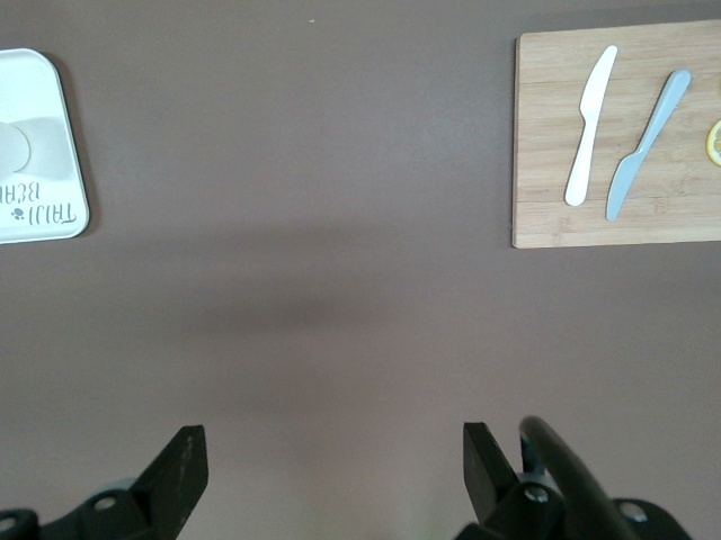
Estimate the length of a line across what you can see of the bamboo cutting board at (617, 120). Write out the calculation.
Actual size ≈ 23.6 cm
Edges: (617, 28), (617, 243)
Size in the image = 243 − 28 = 215 px
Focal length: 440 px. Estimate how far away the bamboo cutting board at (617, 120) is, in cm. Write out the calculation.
Depth = focal length × actual size ÷ size in the image = 440 × 23.6 ÷ 215 = 48.3 cm
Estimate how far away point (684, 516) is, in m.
0.601
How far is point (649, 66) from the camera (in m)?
0.470
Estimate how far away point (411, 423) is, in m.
0.588
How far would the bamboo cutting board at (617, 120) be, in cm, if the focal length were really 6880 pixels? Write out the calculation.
Depth = focal length × actual size ÷ size in the image = 6880 × 23.6 ÷ 215 = 755.2 cm
